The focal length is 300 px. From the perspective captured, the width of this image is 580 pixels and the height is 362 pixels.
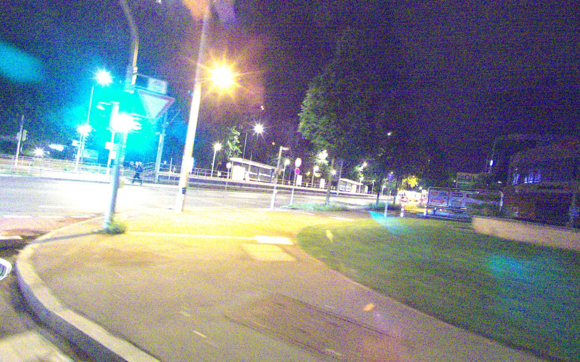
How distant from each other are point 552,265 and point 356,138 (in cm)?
1728

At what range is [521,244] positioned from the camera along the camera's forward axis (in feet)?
19.7

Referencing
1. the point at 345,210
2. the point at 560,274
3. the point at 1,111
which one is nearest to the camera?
the point at 560,274

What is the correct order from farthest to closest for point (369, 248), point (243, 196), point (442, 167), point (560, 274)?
1. point (442, 167)
2. point (243, 196)
3. point (369, 248)
4. point (560, 274)

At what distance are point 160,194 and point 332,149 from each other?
40.7 feet

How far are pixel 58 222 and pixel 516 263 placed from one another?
399 inches

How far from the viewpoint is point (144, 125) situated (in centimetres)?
4308

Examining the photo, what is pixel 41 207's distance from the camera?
9324mm

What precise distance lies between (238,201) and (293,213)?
591 cm

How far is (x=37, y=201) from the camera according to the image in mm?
10364

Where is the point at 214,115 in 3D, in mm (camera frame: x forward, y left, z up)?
(52209, 13465, 12441)

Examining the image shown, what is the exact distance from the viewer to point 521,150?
5382cm

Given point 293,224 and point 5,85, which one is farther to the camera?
point 5,85

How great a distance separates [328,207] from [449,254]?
1595 centimetres

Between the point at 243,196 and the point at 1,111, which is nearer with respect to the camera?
the point at 243,196

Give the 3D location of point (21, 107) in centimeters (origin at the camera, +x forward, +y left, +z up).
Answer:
(3880, 3516, 1022)

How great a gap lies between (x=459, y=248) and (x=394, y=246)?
125cm

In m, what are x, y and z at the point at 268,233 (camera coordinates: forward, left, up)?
(8.61, 0.67, -1.24)

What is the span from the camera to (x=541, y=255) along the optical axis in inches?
215

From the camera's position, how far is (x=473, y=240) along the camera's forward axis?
649 cm

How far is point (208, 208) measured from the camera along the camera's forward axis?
571 inches

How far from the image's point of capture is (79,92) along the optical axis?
42.1 meters

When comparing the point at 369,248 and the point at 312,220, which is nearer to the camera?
the point at 369,248
